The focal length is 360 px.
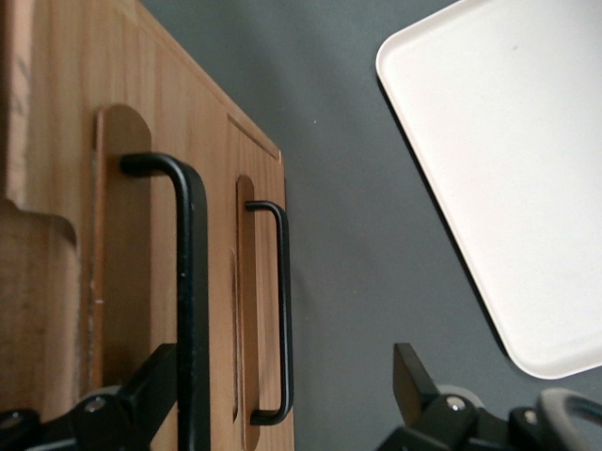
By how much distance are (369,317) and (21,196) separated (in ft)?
1.121

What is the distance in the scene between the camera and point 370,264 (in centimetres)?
39.4

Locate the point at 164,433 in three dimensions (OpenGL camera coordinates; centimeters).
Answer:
(-6.1, -9.0, -15.5)

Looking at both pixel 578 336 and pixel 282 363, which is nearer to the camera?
pixel 282 363

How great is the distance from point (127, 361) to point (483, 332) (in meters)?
0.341

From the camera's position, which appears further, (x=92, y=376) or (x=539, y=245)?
(x=539, y=245)

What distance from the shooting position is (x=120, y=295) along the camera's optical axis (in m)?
0.135

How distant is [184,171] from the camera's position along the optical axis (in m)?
0.139

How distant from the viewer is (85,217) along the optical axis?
124 mm

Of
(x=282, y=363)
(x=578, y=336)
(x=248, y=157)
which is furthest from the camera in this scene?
(x=578, y=336)

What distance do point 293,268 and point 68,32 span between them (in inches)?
12.60

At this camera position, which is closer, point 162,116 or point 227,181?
point 162,116

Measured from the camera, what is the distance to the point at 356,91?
40.8cm

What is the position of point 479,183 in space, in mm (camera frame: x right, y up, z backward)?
(179, 44, -372)

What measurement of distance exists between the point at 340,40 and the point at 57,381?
418 mm

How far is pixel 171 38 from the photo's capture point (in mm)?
191

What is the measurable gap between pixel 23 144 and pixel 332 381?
367 millimetres

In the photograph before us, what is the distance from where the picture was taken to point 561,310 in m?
0.349

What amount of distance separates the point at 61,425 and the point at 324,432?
35.5cm

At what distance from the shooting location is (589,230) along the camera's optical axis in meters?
0.349

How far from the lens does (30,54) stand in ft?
0.352

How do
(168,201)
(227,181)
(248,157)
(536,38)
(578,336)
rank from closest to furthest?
1. (168,201)
2. (227,181)
3. (248,157)
4. (578,336)
5. (536,38)

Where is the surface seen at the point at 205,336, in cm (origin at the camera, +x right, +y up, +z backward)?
(-3.7, -4.2, -13.6)
